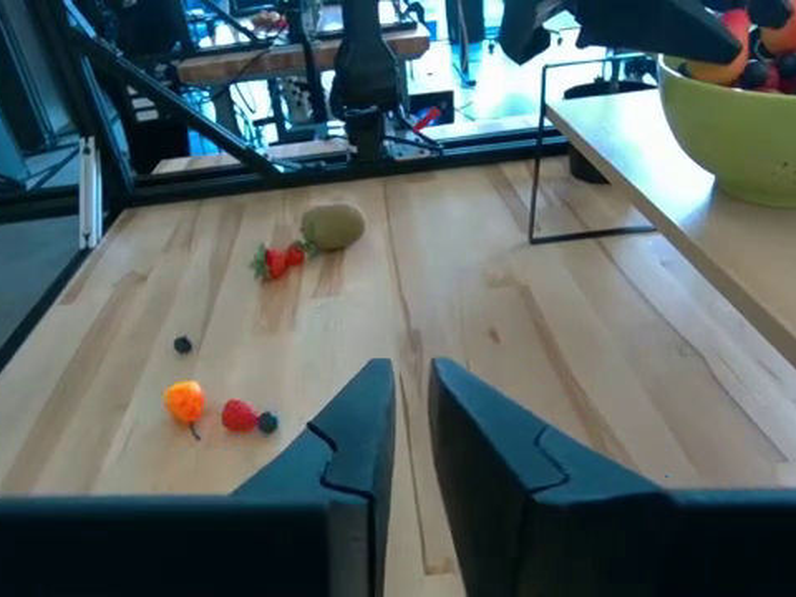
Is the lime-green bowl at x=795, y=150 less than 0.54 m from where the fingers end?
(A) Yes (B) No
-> A
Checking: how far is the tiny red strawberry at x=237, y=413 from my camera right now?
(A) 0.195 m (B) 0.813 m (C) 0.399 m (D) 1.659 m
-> C
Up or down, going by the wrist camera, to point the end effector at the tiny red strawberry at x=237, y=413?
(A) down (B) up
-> A
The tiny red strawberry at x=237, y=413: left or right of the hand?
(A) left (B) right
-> A
